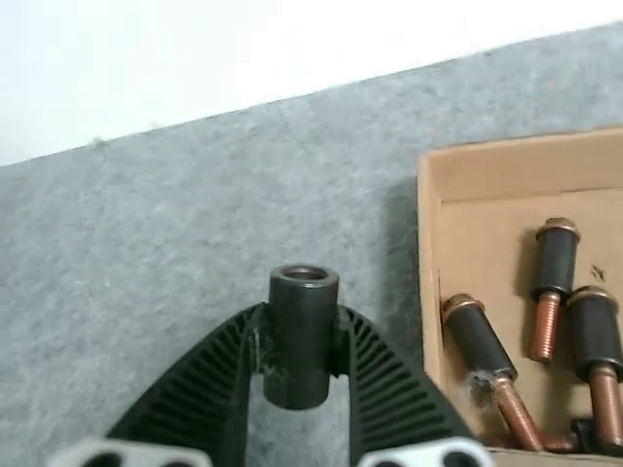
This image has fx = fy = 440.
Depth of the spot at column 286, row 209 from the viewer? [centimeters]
roughly 30.2cm
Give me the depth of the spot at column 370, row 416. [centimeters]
roughly 8.7cm
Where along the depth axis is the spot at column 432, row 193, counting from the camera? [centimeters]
roughly 24.4cm
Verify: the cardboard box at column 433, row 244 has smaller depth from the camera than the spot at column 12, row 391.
yes
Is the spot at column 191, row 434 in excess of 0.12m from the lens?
no
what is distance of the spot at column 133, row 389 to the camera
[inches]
roughly 9.4in
